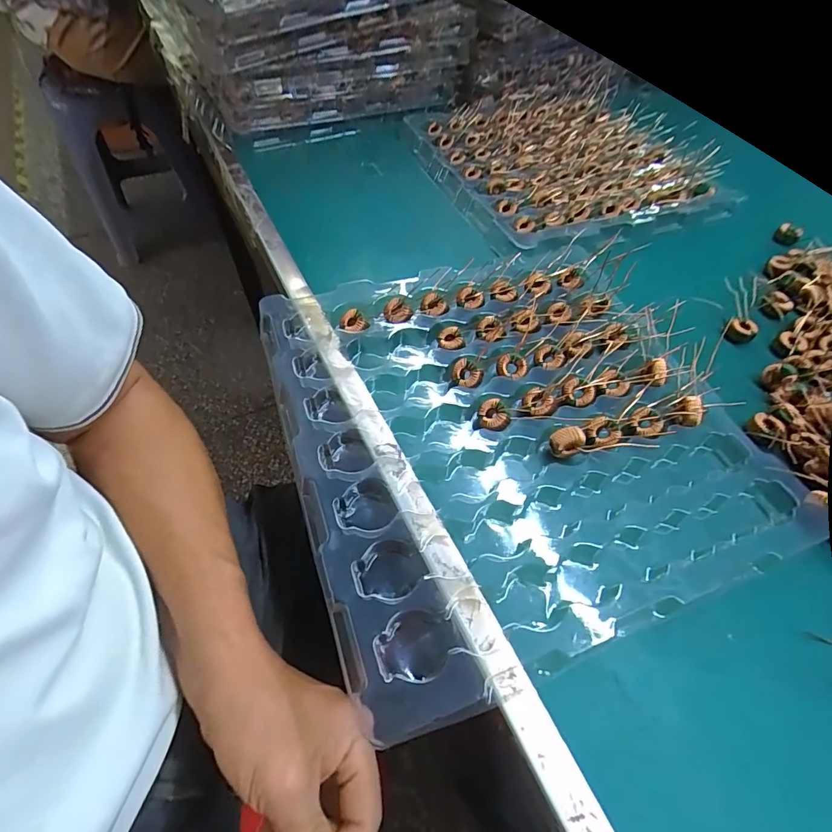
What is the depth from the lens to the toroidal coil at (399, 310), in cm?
33.8
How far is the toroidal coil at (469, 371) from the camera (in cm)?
30.7
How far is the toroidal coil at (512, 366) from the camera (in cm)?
31.5
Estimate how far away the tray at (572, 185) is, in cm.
52.2
